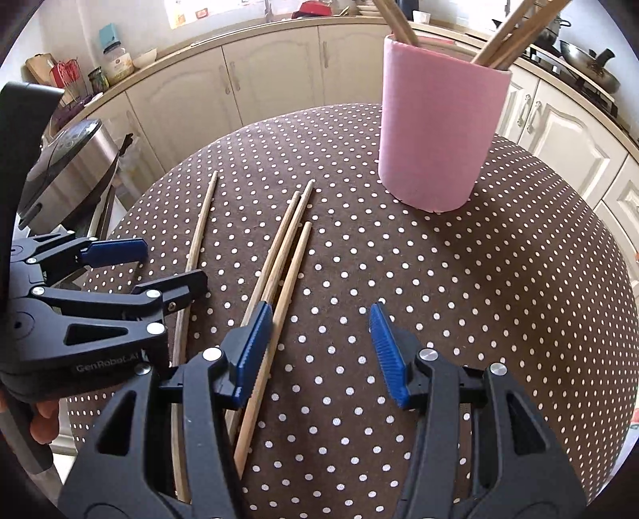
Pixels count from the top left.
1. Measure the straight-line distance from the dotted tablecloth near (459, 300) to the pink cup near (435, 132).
Best guess: 9.4 cm.
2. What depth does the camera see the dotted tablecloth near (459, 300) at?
Somewhere near 11.9 cm.
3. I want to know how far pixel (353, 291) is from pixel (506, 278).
Around 9.9 cm, point to point.
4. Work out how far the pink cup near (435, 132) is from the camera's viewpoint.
That's 11.6 cm.
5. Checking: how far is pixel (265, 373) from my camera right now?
Somewhere near 10.4 cm.
